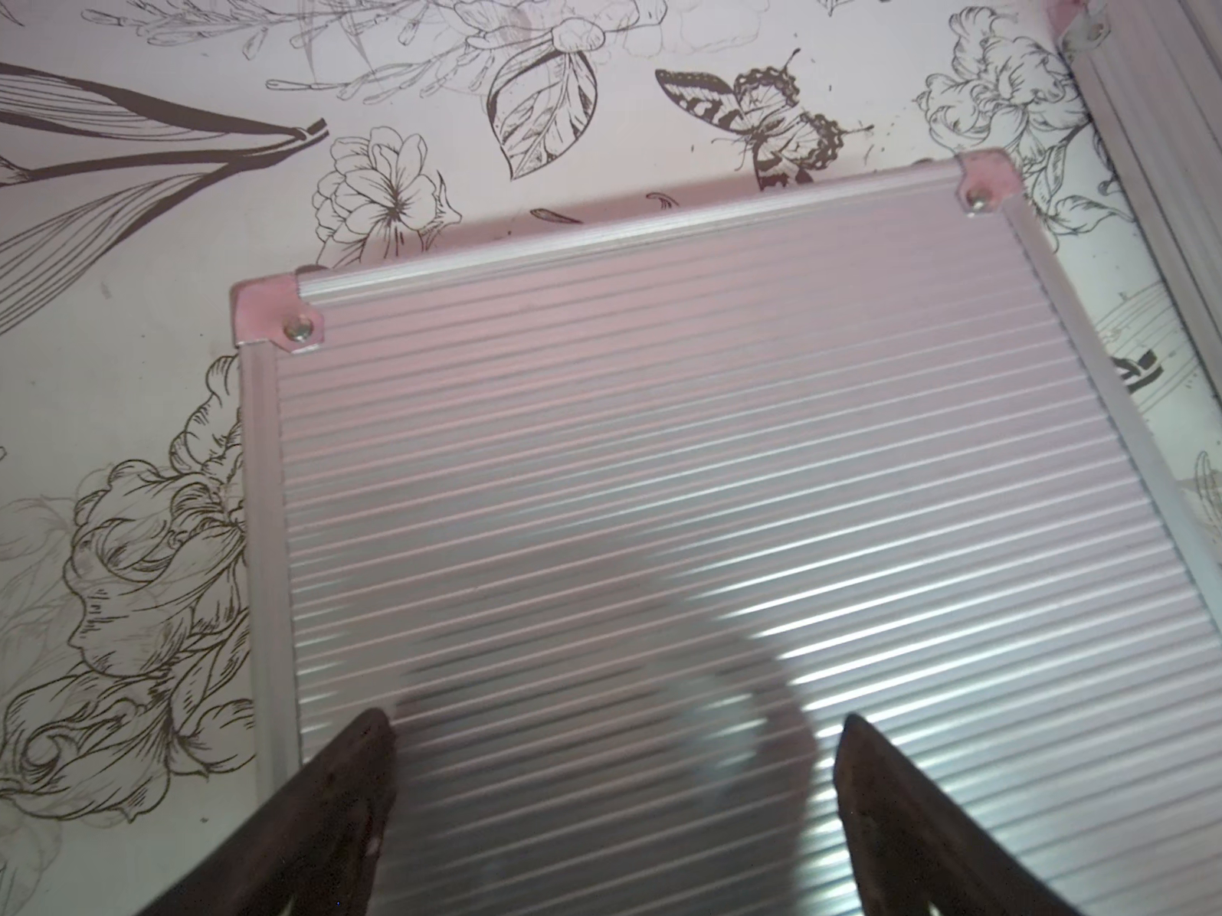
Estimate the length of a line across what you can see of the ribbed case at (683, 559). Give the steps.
Physical size: about 20.6 cm
Edge pixels: (253, 578), (1196, 538)
Apparent size = sqrt((1196 - 253)^2 + (578 - 538)^2) = 944 px
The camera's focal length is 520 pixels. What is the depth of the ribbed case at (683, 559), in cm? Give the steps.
Depth = focal length * physical size / apparent size = 520 * 20.6 / 944 = 11.3 cm
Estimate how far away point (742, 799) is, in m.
0.099
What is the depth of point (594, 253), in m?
0.128
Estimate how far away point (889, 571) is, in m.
0.112
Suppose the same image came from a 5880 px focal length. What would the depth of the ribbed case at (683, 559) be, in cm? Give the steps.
Depth = focal length * physical size / apparent size = 5880 * 20.6 / 944 = 128.3 cm
